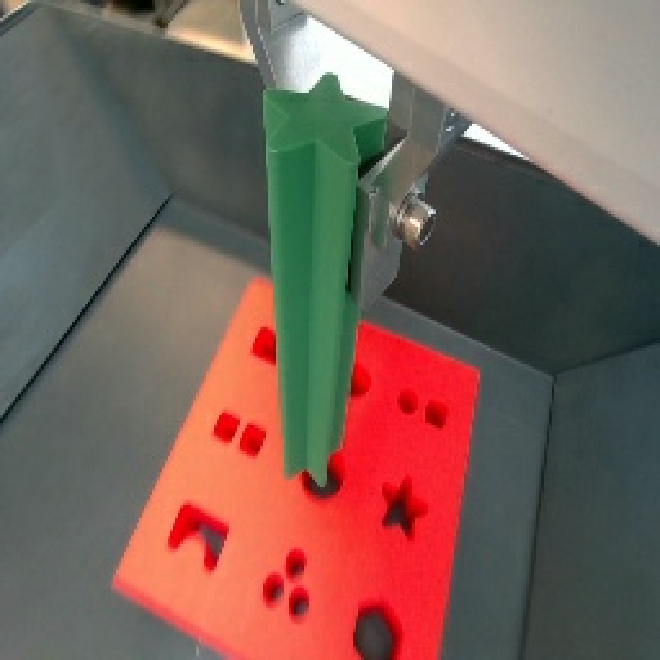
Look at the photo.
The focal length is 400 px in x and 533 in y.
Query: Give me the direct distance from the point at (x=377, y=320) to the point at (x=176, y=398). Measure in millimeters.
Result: Around 221 mm, point to point.
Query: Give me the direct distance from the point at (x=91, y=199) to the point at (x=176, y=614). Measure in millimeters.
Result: Around 364 mm, point to point.
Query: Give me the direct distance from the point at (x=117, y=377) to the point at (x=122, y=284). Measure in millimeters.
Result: Around 95 mm, point to point.
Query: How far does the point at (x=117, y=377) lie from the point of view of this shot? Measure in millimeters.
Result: Roughly 417 mm.
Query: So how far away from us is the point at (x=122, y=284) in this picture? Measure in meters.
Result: It's roughly 0.470 m from the lens.
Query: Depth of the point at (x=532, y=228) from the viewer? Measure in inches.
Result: Close to 14.1 in.
